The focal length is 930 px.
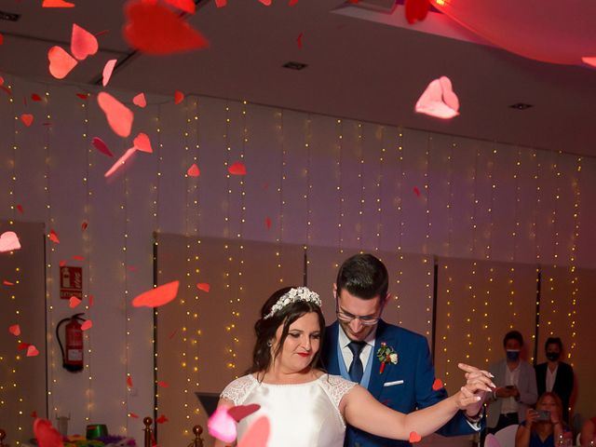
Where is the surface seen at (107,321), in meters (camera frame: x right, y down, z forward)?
(-1.44, 0.74, 7.00)

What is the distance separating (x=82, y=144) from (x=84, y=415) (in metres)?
2.02

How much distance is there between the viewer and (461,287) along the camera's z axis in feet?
28.4

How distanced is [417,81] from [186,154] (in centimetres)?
197

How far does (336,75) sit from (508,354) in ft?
10.7

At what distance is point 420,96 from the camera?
282 inches

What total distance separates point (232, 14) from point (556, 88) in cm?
276

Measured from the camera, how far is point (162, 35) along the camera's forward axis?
214 cm

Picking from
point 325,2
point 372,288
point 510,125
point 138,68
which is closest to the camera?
point 372,288

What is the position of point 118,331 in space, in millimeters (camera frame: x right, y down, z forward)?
(-1362, 824, 7043)

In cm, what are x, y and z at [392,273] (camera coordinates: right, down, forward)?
(85, 45, 831)

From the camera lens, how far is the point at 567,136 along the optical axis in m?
8.57

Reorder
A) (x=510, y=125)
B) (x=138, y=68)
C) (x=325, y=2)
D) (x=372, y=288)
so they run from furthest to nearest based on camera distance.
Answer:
(x=510, y=125) > (x=138, y=68) > (x=325, y=2) > (x=372, y=288)

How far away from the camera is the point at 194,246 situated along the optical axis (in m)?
7.36

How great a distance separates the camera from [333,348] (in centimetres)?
344

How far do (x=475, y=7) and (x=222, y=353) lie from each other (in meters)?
4.16

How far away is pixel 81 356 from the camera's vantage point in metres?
6.85

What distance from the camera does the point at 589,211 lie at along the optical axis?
9664 mm

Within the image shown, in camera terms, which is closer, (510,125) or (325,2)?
(325,2)

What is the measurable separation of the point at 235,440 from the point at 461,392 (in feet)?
2.69

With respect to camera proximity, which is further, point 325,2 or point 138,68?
point 138,68

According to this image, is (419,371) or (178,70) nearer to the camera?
(419,371)

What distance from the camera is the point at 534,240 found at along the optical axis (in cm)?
923
